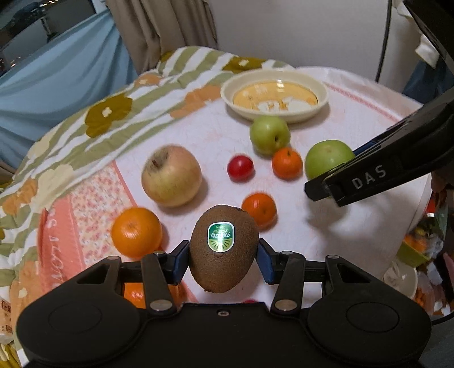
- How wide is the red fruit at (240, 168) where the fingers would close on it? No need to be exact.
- Around 0.03m
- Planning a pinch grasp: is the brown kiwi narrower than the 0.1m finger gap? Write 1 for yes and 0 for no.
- 1
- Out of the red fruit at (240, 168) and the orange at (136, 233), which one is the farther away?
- The red fruit
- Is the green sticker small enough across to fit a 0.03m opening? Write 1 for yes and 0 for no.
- 1
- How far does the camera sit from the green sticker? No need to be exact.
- Around 0.13m
